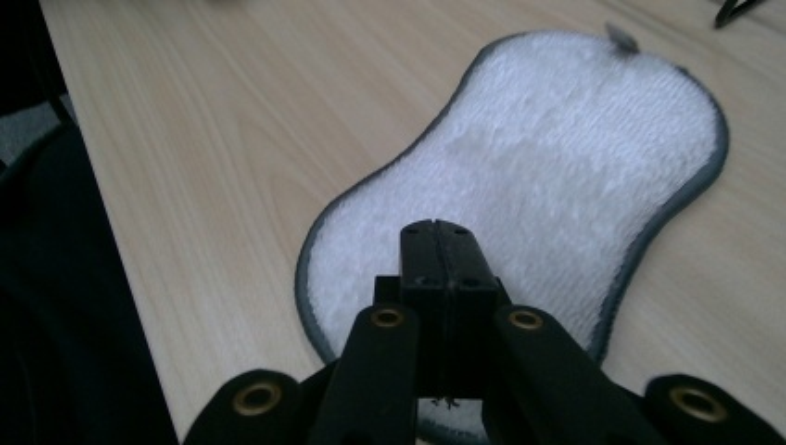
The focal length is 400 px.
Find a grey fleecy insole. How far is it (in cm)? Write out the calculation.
Position in the image: (571, 147)
Edges: (405, 152), (623, 290)
Size in the image = sqrt((623 - 405)^2 + (290 - 152)^2) = 258 px
Real size ≈ 9.3 cm
Depth = focal length * real size / size in the image = 400 * 9.3 / 258 = 14.4 cm
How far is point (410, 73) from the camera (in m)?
0.192
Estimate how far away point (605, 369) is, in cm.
11.9
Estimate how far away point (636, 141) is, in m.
0.150
